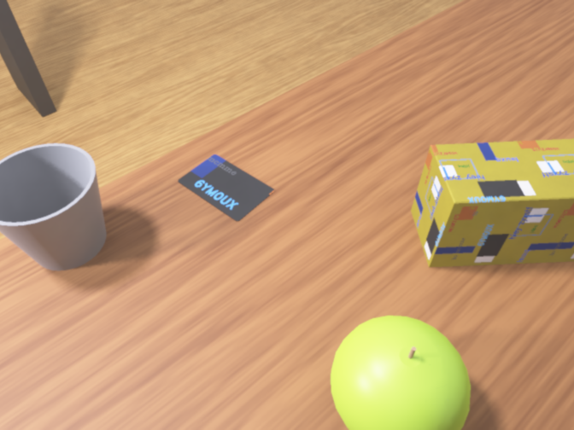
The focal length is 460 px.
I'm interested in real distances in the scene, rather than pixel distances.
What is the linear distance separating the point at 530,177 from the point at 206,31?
7.140 ft

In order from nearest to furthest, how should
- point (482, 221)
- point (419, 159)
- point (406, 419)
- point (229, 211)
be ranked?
point (406, 419) < point (482, 221) < point (229, 211) < point (419, 159)

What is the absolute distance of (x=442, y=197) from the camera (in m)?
0.35

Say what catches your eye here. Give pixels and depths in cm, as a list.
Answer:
- cup [43, 194]: 40.1 cm
- box [517, 201]: 33.2 cm
- card [226, 187]: 45.2 cm

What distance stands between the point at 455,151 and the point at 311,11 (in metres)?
2.25

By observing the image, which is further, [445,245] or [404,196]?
[404,196]

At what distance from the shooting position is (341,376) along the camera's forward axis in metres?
0.27

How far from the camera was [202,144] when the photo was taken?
1.632 ft

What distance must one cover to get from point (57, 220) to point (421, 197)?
0.963ft

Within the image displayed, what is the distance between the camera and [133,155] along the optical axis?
163.8 cm

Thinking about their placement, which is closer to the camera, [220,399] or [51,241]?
[220,399]

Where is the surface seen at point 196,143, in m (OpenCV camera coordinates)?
(-0.100, -0.078, 0.498)

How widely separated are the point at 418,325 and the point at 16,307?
0.31 m

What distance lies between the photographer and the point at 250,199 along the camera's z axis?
441mm

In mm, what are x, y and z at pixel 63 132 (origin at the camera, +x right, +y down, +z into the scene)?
(-861, -318, 1729)

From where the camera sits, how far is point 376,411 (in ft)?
0.82

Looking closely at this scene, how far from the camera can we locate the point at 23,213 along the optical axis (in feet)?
1.28

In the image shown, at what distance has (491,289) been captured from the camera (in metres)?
0.38
